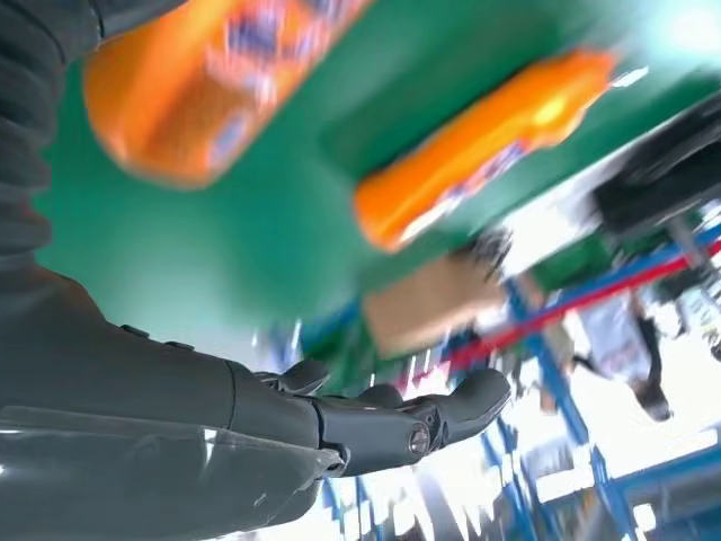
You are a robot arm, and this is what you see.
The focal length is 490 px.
Which of the surface at x=704, y=167 or the surface at x=474, y=132 is the shorter distance from the camera?
surface at x=474, y=132
How far are the surface at x=704, y=167 and the surface at x=474, y=132 from each other (centimetres)? Leave out the unit.
58.6
Does the surface at x=616, y=328 or the surface at x=499, y=143 sit farther from the camera?
surface at x=616, y=328
What's the distance to the surface at x=533, y=118 from the camera position (centimetres)? Leave out the unit.
42.1
how far apart the surface at x=434, y=161 and the surface at x=499, y=143
(in centimetres) Leave out the unit.
6.1
Of the surface at x=434, y=161 and the surface at x=462, y=299, which one is farther from the camera?
surface at x=462, y=299
The surface at x=533, y=118 to the surface at x=616, y=328, how far (centimetres)? Leave out the unit.
271.0
